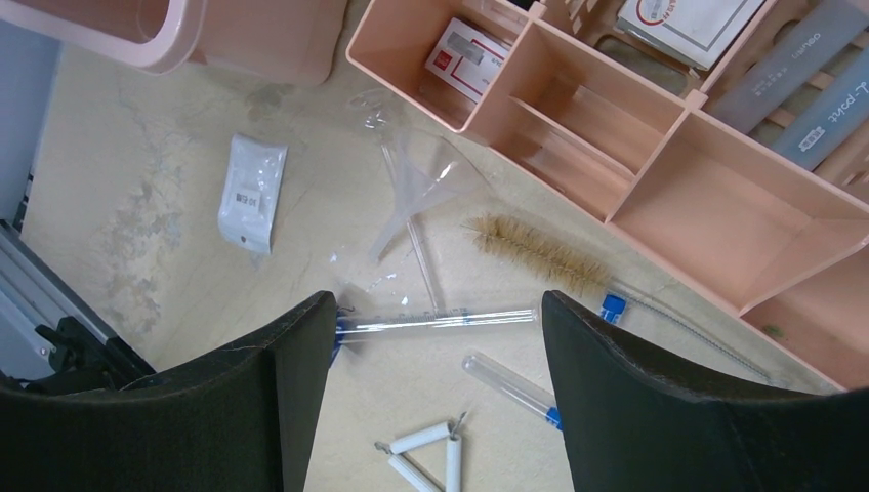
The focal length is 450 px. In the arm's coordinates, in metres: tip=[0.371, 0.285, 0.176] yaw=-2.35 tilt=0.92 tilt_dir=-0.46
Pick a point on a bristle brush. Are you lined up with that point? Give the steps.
Bristle brush: pixel (538, 251)
Spot straight below the gripper: (532, 267)
Gap right in the image ~ 0.004 m
Gap up in the image ~ 0.011 m
Image right, in the arm's axes = (cos(yaw), sin(yaw)) = (cos(-2.35), sin(-2.35)) = (-0.703, -0.711)
Image up, in the arm's axes = (-sin(yaw), cos(yaw)) = (0.711, -0.703)
Move = gap right * image right + gap up * image up = 0.004 * (-0.703, -0.711) + 0.011 * (0.711, -0.703) = (0.005, -0.011) m
Goal = tip + move = (0.371, 0.285) + (0.005, -0.011) = (0.376, 0.274) m
Distance to move = sqrt(0.005**2 + (-0.011)**2) = 0.012 m
Lined up (within 0.02 m)? 0.012 < 0.02, so yes
